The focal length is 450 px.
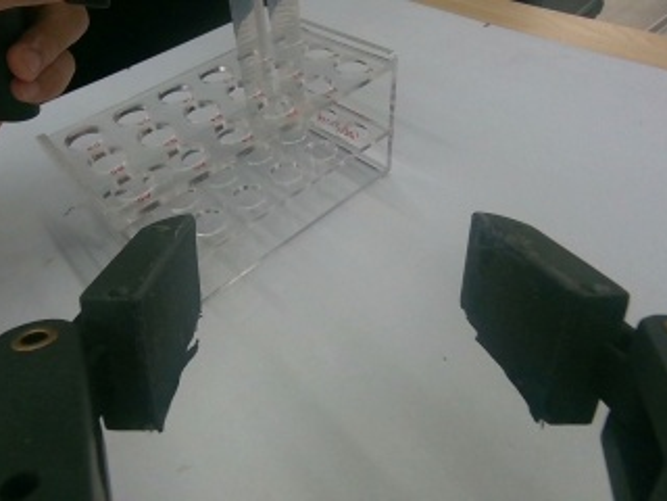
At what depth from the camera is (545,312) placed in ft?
0.260

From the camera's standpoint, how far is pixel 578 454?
0.167 m

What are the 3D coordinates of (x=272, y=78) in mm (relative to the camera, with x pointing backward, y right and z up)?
(-222, -31, 85)

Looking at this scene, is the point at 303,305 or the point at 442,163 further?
the point at 442,163

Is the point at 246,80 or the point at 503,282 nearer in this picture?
the point at 503,282

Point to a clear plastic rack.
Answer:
(224, 174)

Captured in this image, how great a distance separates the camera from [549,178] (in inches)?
10.38

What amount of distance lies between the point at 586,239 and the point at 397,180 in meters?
0.101

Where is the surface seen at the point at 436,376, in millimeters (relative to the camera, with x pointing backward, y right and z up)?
(-188, 42, -51)

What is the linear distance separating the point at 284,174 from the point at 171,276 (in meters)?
0.155

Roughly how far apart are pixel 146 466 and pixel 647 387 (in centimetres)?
16.5

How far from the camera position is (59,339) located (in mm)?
65

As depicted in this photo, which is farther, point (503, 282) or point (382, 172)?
point (382, 172)

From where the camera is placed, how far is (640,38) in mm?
403

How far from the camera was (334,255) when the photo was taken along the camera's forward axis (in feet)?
0.765

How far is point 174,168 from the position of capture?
18.0 cm

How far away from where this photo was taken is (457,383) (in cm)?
18.6

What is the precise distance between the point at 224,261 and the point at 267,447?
0.316 feet
